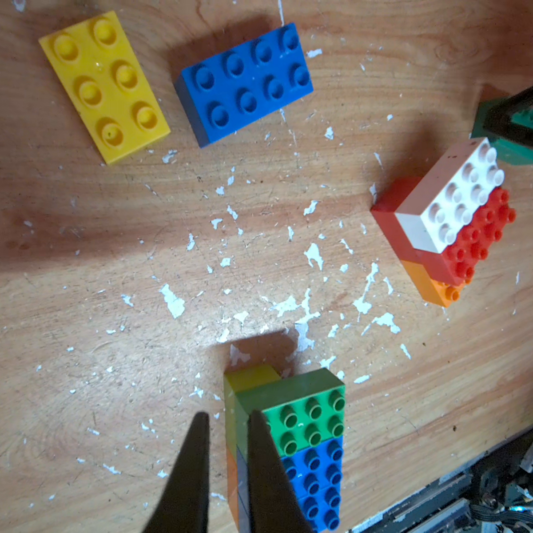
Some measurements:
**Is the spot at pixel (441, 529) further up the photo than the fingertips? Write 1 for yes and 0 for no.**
0.

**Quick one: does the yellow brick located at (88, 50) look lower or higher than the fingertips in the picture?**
Higher.

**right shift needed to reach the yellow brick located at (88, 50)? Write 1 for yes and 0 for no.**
0

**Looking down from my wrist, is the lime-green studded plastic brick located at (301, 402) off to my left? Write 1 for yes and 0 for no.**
0

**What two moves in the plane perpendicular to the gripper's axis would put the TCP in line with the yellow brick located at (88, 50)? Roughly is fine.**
2 in left; 4 in up.

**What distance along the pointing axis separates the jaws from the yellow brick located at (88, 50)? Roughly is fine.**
3 in.

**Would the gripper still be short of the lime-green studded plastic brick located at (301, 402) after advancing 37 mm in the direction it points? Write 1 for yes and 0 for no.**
1

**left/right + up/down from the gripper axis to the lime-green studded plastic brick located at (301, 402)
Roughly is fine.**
2 in right; 2 in down.

